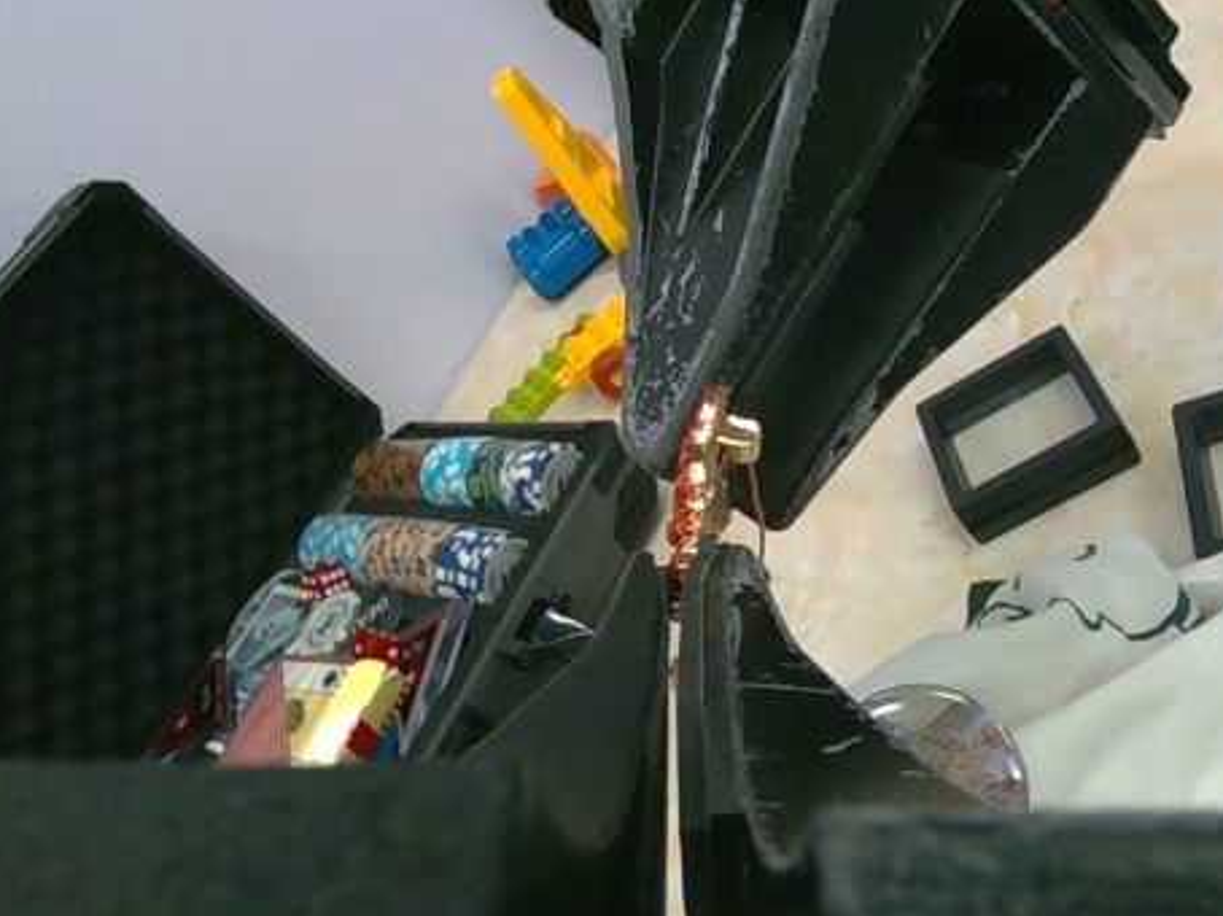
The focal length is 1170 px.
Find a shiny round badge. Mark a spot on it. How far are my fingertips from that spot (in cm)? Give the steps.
Where the fingertips would meet: pixel (697, 578), depth: about 14.9 cm
Shiny round badge: pixel (936, 720), depth: about 24.8 cm
Forward = object depth - fingertip depth = 24.8 - 14.9 = 9.9 cm
Right of the fingertips: about 5.1 cm
Down from the fingertips: about 4.4 cm
Distance = sqrt(forward^2 + right^2 + down^2) = sqrt(9.9^2 + 5.1^2 + 4.4^2) = 12.0 cm
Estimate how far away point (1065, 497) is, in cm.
43.7
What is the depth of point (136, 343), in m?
0.60
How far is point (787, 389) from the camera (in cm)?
17.4
